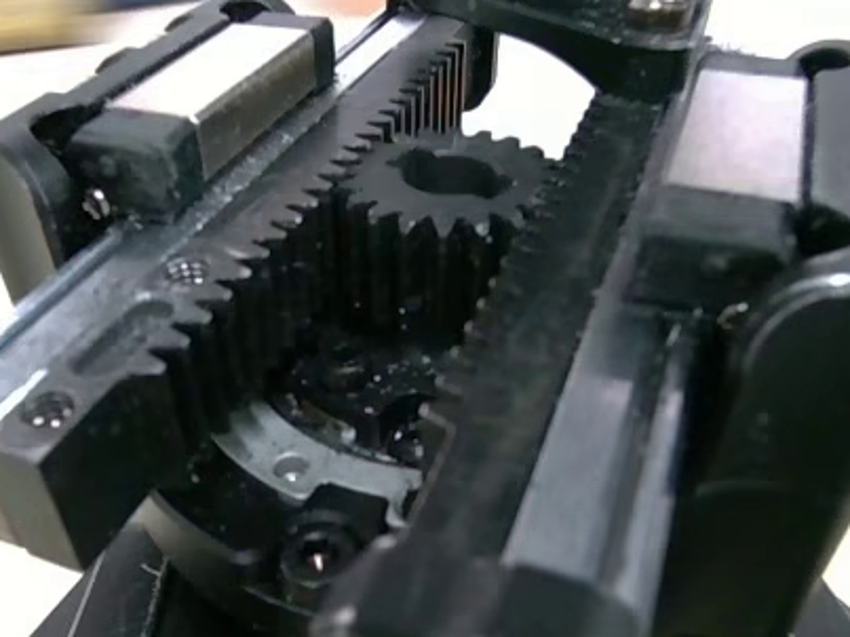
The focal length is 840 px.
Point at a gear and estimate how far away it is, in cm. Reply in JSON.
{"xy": [435, 203], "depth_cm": 6.6}
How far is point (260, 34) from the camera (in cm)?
7.2
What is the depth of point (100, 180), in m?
0.062
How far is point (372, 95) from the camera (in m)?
0.075
